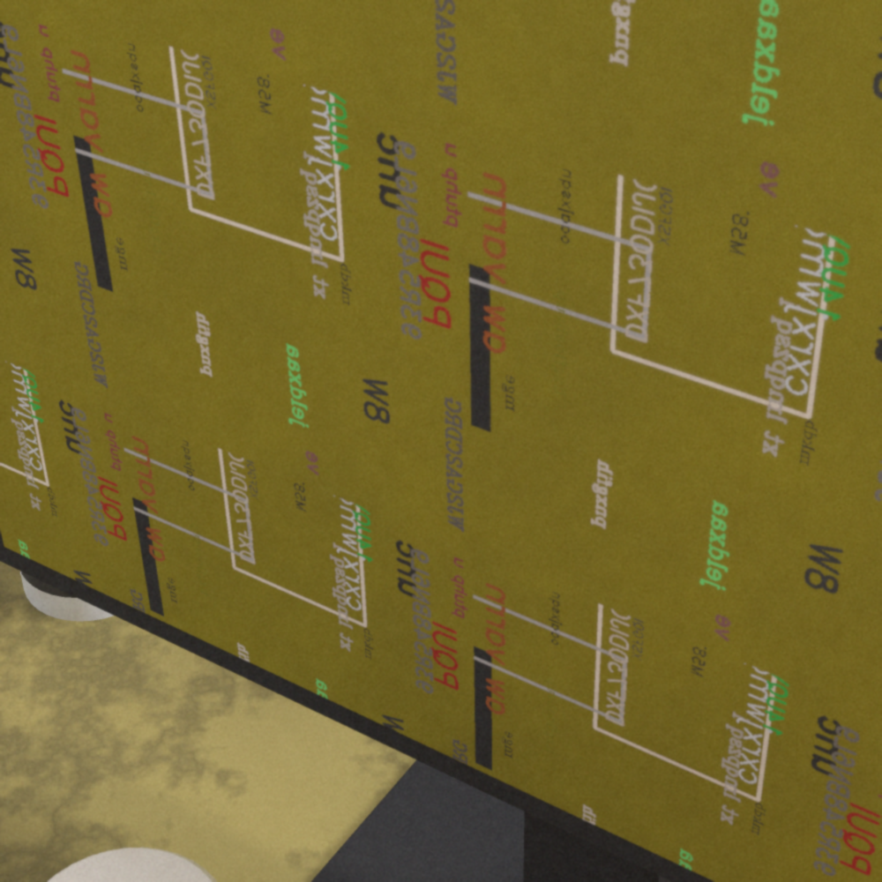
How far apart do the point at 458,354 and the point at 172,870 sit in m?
0.183

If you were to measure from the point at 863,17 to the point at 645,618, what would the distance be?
210 mm

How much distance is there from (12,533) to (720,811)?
316 millimetres

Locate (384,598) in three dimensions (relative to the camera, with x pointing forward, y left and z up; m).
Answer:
(0.611, 0.019, -0.054)

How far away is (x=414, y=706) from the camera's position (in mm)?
634

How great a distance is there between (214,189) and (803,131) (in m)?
0.200

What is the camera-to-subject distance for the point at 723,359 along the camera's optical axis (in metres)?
0.473

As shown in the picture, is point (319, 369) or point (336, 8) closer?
point (336, 8)

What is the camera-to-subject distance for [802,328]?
45.3cm

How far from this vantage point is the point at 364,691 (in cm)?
64.6

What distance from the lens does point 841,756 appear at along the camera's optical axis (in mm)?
528

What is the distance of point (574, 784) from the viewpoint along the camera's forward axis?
1.991 feet

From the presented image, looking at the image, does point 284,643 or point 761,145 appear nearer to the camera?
point 761,145

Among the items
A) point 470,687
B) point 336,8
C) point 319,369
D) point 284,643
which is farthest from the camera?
point 284,643

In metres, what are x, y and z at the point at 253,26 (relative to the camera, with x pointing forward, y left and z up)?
(0.503, 0.053, 0.117)

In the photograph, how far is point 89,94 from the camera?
557 millimetres

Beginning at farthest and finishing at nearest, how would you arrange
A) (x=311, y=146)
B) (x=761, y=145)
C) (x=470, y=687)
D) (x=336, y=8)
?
1. (x=470, y=687)
2. (x=311, y=146)
3. (x=336, y=8)
4. (x=761, y=145)

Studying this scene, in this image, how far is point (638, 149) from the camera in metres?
0.452

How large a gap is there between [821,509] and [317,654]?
232mm

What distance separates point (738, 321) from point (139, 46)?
20.1 cm

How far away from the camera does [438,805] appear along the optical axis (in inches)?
28.97

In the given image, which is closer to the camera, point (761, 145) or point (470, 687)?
point (761, 145)

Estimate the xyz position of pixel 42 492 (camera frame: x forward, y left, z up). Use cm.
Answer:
(69.6, 15.6, -2.0)
